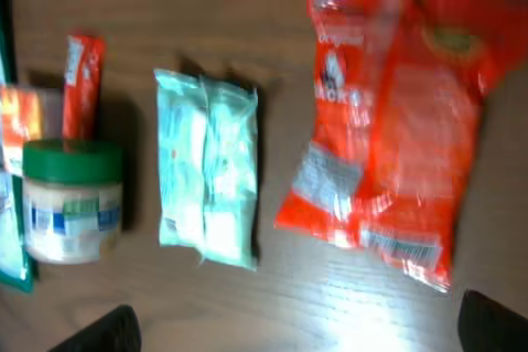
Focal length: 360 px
Moving the center of a region of interest from the pale green packet located at <206, 106> over to the jar, is the horizontal move to the left or right? Left
Does a leftward nudge carry the red snack bag located at <86, 48> away from the centre or toward the centre of the image? Away from the centre
A person stands across from the camera looking straight at it. To that person, is the pale green packet located at <206, 106> on the right or left side of the jar? Left
If the items were numbered upward starting from the bottom of the picture, which of the pale green packet located at <206, 106> or the jar gets the larger number? The pale green packet
